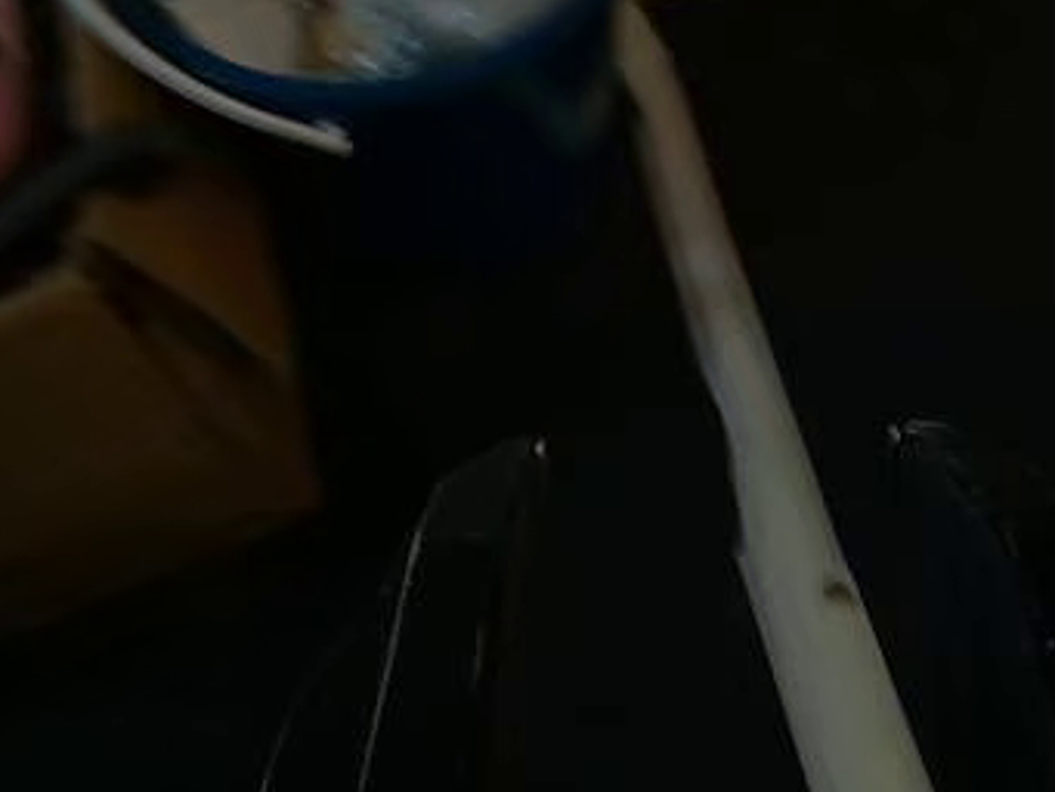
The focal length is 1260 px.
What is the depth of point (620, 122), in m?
0.918
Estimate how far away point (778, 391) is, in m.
0.825
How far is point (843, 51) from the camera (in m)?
0.934
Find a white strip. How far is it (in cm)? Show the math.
Pixel: (796, 623)
Edges: (736, 550), (831, 521)
Size in pixels = sqrt((831 - 736)^2 + (550 - 521)^2) = 99 px
Physical size ≈ 6.1 cm
Distance from the camera = focal length * physical size / size in pixels = 1260 * 6.1 / 99 = 77.6 cm
